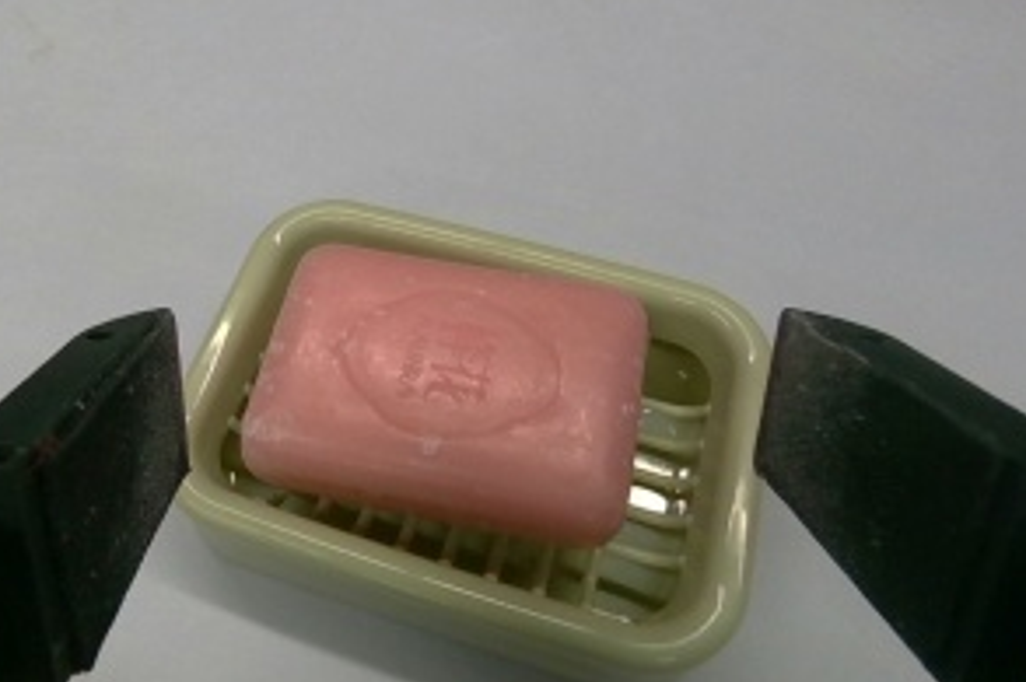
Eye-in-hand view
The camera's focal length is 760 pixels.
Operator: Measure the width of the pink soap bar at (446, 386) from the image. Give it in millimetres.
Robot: Close to 52 millimetres.
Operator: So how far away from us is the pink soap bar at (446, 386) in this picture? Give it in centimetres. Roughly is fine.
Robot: 15 centimetres, roughly.
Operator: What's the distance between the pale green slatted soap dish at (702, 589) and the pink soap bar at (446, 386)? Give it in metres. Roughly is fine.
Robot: Roughly 0.06 metres.
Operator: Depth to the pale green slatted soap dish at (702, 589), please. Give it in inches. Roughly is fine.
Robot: Maybe 6 inches.
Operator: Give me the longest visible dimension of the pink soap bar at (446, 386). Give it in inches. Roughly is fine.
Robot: It comes to about 3 inches.
